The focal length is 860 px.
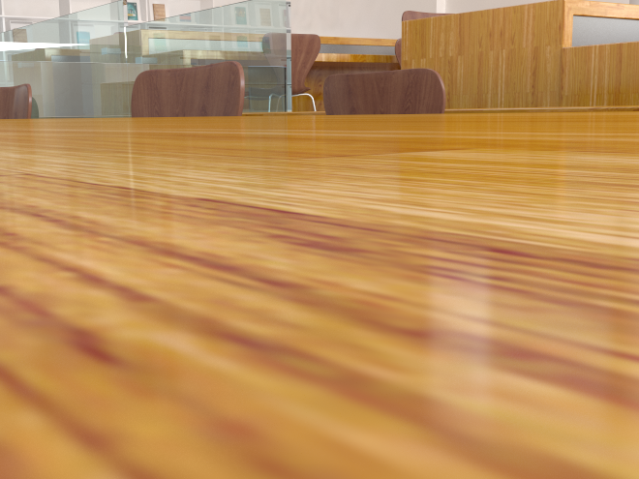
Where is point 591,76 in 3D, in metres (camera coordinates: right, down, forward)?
(0.86, -0.52, 2.83)

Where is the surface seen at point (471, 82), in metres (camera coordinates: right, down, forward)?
(0.55, -0.58, 3.23)

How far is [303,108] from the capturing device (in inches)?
228

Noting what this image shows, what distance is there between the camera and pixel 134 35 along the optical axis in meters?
4.89

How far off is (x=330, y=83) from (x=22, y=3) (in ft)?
39.2

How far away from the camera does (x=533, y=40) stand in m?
3.00

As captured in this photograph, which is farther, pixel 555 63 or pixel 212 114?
pixel 555 63

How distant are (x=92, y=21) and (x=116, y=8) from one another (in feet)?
1.19

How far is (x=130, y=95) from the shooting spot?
3.26 meters

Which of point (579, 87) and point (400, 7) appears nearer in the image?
point (579, 87)

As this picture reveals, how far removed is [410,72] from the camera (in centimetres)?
182

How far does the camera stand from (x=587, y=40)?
9.86 feet

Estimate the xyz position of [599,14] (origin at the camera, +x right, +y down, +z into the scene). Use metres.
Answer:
(0.94, -0.76, 3.01)

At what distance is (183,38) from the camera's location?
4.45 meters

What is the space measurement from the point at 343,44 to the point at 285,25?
7.53ft

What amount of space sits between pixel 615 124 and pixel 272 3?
377 cm

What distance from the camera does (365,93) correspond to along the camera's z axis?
1932 millimetres

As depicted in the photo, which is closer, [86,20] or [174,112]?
[174,112]

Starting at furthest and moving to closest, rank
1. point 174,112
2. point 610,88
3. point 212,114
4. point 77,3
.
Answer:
point 77,3 > point 610,88 > point 174,112 > point 212,114

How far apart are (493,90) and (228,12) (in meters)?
1.51

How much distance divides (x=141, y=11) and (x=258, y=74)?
6.44 meters

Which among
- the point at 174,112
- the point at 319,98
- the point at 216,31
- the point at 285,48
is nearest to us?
the point at 174,112

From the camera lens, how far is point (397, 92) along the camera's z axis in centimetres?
186
